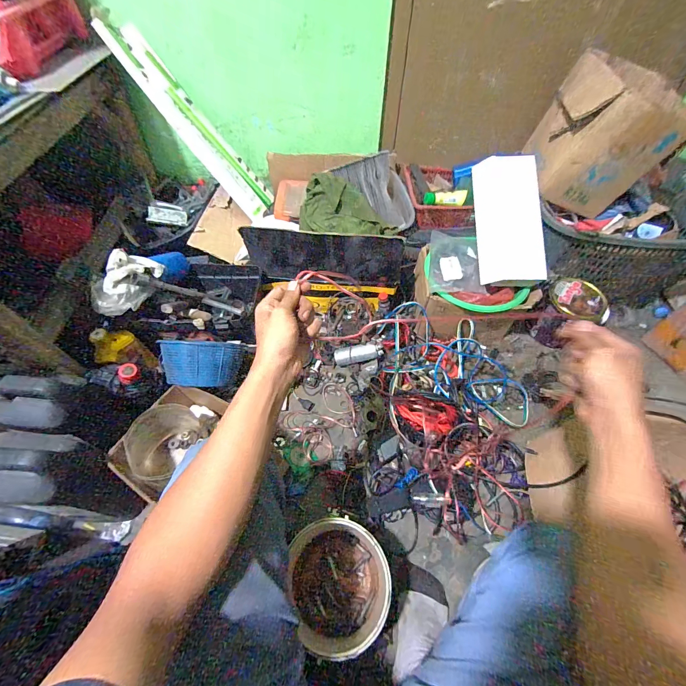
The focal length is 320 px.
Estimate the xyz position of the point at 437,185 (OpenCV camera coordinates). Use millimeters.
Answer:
(297, -495, 1009)

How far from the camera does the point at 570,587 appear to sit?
1.021 feet

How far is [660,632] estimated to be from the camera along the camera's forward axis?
0.844 ft

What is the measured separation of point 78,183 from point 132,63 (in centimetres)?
30.3

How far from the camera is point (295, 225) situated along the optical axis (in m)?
0.939

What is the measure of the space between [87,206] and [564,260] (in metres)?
1.231

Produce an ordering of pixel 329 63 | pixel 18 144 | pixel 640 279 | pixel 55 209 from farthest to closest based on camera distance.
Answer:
pixel 640 279, pixel 329 63, pixel 55 209, pixel 18 144

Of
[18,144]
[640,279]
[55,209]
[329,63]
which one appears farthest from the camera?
[640,279]

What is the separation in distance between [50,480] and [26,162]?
0.605 metres

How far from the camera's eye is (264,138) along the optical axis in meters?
0.941

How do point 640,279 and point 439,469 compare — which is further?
point 640,279

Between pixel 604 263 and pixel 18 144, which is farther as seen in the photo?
pixel 604 263

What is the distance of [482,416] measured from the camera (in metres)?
0.837

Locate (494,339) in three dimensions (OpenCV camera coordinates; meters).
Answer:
(0.453, -0.011, 0.962)

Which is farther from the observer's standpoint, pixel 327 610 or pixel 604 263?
pixel 604 263

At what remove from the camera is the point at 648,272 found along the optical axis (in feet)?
2.960

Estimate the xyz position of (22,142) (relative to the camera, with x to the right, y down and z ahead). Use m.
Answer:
(-0.595, -0.373, 0.597)

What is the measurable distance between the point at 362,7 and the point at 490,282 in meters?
0.692

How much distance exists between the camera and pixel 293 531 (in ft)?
2.280

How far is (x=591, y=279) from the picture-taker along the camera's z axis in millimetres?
891

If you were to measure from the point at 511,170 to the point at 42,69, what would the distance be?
1.042m

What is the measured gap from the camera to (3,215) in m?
0.581

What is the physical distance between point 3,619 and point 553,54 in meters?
1.588
